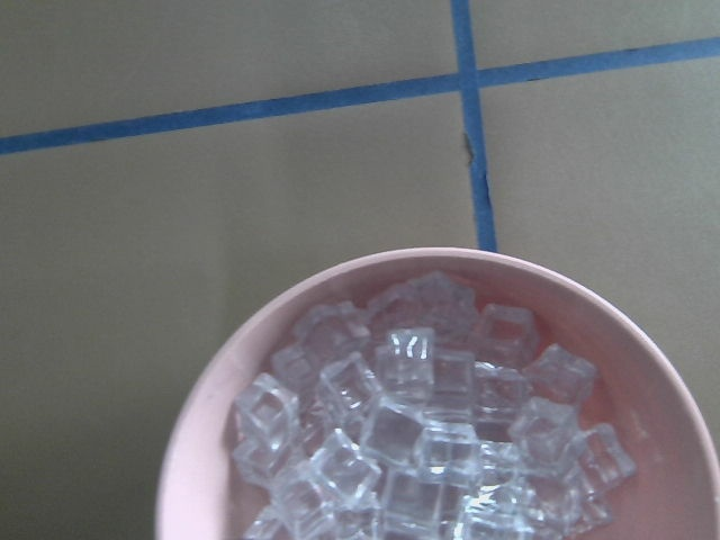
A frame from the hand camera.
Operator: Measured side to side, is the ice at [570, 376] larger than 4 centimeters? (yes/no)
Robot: No
